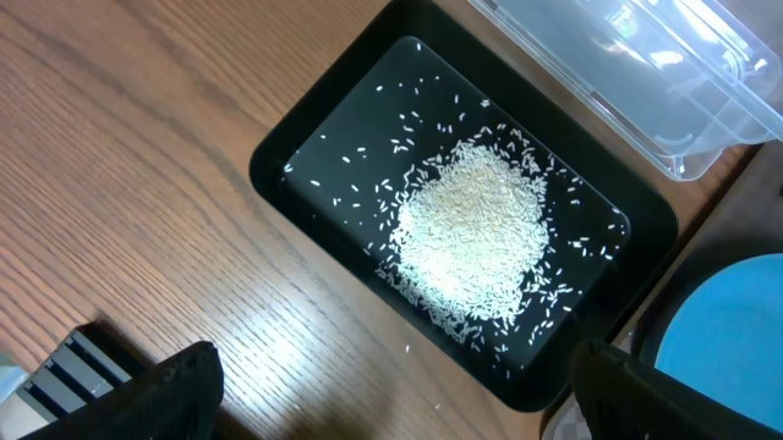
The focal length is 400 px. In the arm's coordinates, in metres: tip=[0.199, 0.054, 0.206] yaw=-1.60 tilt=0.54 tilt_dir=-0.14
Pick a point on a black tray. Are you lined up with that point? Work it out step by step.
Black tray: at (344, 117)
Spot straight below the gripper: (374, 286)
Error right in the image ≈ -0.026 m
Error up in the image ≈ 0.132 m
Image right, in the arm's axes = (cos(yaw), sin(yaw)) = (cos(-1.60), sin(-1.60)) = (-0.029, -1.000)
Image up, in the arm's axes = (-sin(yaw), cos(yaw)) = (1.000, -0.029)
Move = error right × image right + error up × image up = -0.026 × (-0.029, -1.000) + 0.132 × (1.000, -0.029) = (0.133, 0.022) m
Target = tip + move = (0.199, 0.054) + (0.133, 0.022) = (0.332, 0.076) m
Distance to move = √(0.133² + 0.022²) = 0.135 m
Lined up (within 0.02 m)? 0.135 ≥ 0.02, so no
